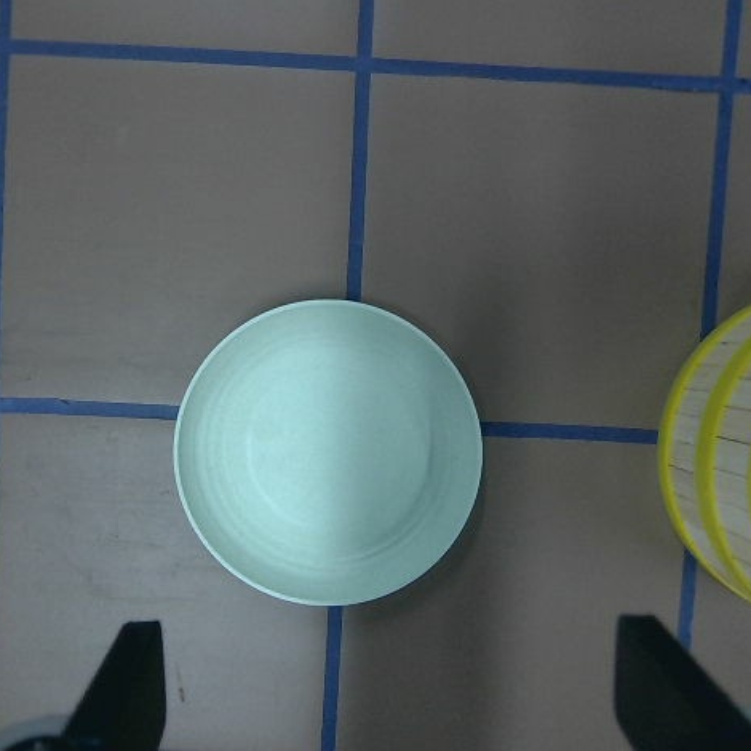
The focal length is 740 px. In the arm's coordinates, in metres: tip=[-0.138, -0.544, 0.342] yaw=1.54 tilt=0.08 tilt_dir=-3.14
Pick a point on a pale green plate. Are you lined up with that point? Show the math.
Pale green plate: pixel (328, 443)
Going straight down, the gripper lands at: (347, 441)
Offset right in the picture ≈ -0.013 m
Offset up in the picture ≈ -0.001 m
Picture right, in the arm's axes = (cos(yaw), sin(yaw)) = (cos(1.54), sin(1.54)) = (0.031, 1.000)
Picture up, in the arm's axes = (-sin(yaw), cos(yaw)) = (-1.000, 0.031)
Move = offset right × picture right + offset up × picture up = -0.013 × (0.031, 1.000) + (-0.001) × (-1.000, 0.031) = (0.001, -0.013) m
New position = tip + move = (-0.138, -0.544) + (0.001, -0.013) = (-0.137, -0.557) m
Distance to move = √(0.001² + (-0.013)²) = 0.013 m
Lined up (within 0.02 m)? 0.013 < 0.02, so yes
